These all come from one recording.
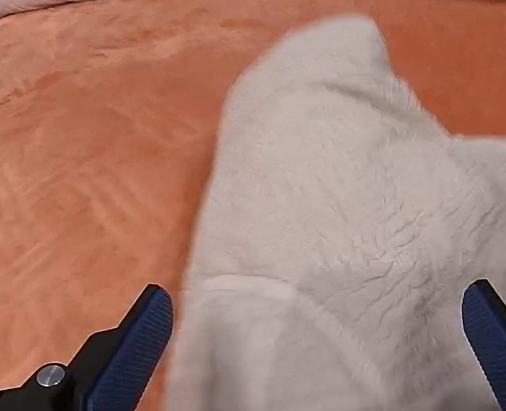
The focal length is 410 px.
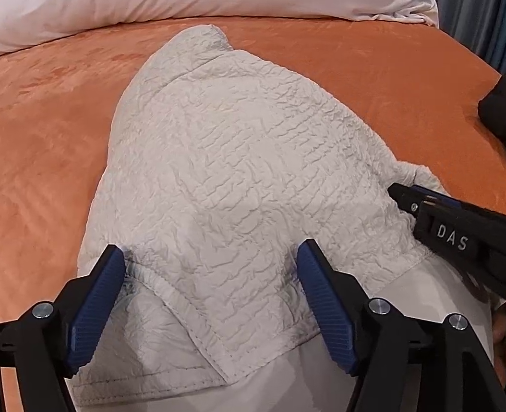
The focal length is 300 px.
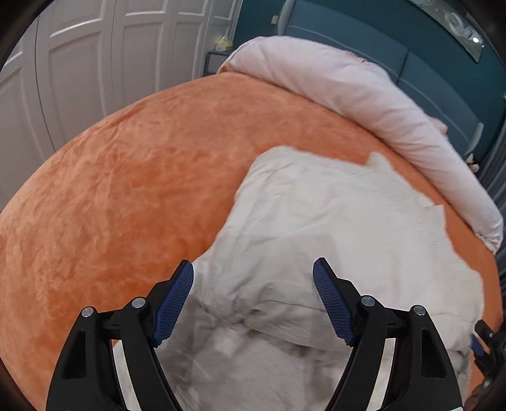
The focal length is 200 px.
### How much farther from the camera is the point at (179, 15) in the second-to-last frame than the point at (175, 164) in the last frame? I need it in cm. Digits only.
39.8

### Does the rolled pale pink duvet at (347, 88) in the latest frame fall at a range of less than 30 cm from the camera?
nope

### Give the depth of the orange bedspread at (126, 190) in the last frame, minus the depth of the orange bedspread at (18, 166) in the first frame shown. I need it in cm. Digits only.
-19.5

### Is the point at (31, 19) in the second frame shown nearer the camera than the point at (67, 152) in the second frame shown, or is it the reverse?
point at (67, 152) in the second frame shown

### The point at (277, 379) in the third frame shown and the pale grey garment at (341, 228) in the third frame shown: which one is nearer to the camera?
point at (277, 379) in the third frame shown

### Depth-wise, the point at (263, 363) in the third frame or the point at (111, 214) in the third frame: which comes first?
point at (263, 363) in the third frame

